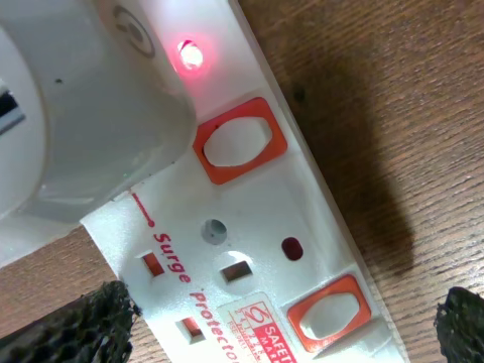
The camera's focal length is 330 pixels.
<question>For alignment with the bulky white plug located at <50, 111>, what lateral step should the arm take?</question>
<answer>left 35 mm</answer>
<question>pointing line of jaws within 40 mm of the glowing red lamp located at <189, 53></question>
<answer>no</answer>
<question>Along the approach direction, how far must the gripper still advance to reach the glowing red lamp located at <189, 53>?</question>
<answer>10 mm</answer>
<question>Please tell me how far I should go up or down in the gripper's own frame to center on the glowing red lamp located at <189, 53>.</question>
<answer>up 66 mm</answer>
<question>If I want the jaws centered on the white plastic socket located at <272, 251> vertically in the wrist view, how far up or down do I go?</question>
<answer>up 18 mm</answer>
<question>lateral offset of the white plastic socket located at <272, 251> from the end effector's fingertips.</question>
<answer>left 4 mm</answer>
